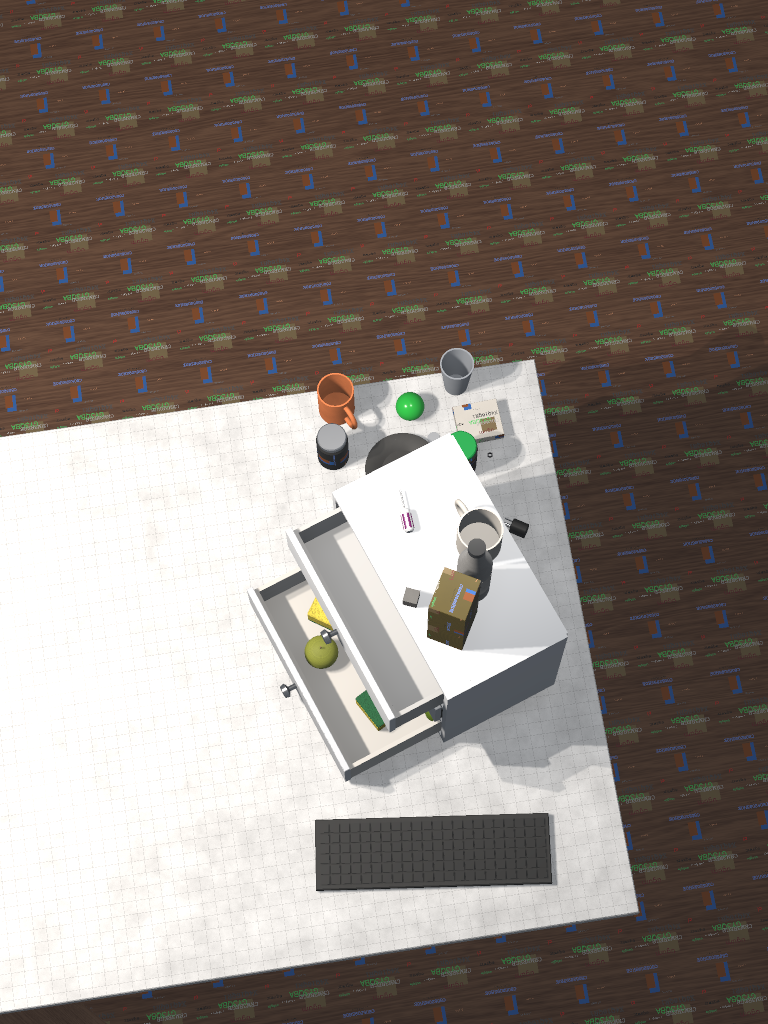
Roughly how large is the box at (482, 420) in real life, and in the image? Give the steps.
Actual span ≈ 8.9 cm
Endpoints: (456, 426), (500, 417)
Span in pixels = sqrt((500 - 456)^2 + (426 - 417)^2) = 45 px
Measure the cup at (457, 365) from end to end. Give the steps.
Actual span ≈ 9.3 cm
Endpoints: (457, 348), (457, 394)
Span in pixels = 394 - 348 = 46 px
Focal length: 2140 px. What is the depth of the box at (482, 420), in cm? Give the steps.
Distance = focal length * actual span / span in pixels = 2140 * 8.9 / 45 = 423.2 cm
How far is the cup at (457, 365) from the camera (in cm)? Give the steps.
Distance = focal length * actual span / span in pixels = 2140 * 9.3 / 46 = 432.7 cm
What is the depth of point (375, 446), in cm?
420.3
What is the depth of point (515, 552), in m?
3.781
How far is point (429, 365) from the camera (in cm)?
507.7
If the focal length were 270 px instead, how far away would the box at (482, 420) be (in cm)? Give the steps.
Distance = focal length * actual span / span in pixels = 270 * 8.9 / 45 = 53.4 cm
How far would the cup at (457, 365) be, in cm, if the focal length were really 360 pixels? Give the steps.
Distance = focal length * actual span / span in pixels = 360 * 9.3 / 46 = 72.8 cm
